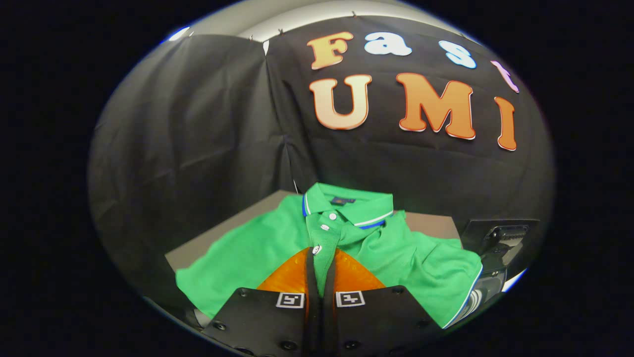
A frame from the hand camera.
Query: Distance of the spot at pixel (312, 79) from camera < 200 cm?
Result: Yes
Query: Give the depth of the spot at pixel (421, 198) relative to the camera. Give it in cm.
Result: About 72.0 cm
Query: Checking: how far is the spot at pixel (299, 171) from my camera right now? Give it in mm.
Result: About 1038 mm
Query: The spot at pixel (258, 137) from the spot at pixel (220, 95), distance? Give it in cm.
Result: About 36.6 cm
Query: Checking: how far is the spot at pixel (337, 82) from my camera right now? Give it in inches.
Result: About 26.9 in
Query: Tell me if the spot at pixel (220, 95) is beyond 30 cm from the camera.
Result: Yes
